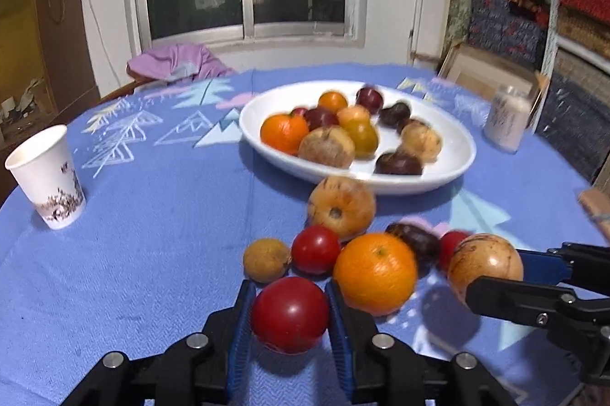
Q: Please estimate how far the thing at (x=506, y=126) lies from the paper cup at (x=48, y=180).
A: Approximately 542 mm
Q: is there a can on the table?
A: Yes, at the right.
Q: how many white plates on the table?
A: There is one white plate.
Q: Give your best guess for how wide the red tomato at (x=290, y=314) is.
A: Approximately 30 mm
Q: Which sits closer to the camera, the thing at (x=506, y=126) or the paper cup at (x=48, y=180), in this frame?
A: The paper cup
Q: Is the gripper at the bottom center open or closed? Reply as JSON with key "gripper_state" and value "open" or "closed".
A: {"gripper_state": "closed"}
